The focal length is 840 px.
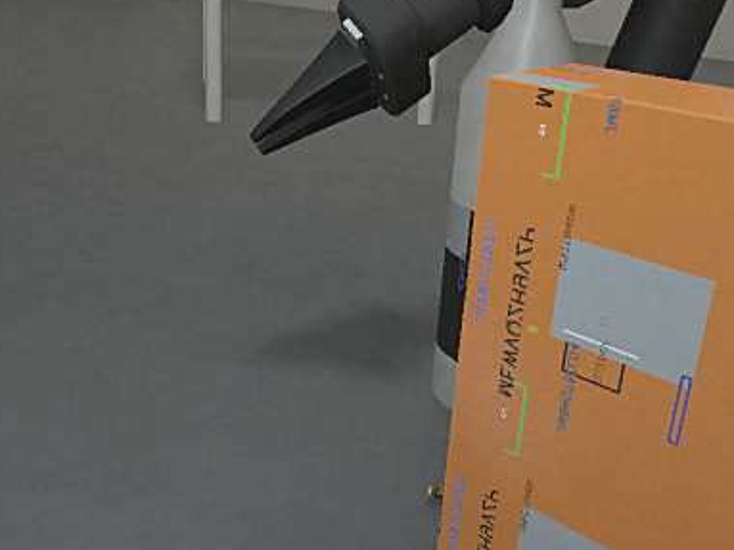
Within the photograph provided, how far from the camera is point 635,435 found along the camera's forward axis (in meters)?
0.267

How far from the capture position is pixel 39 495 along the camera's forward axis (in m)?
0.509

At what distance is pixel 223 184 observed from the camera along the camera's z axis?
111.3 centimetres

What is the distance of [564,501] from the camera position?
29.2cm

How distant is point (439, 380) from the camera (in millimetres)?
635

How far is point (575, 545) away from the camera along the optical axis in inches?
11.55

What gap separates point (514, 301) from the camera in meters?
0.284

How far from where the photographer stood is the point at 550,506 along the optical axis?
0.296 meters

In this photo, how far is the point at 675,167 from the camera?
0.236 m
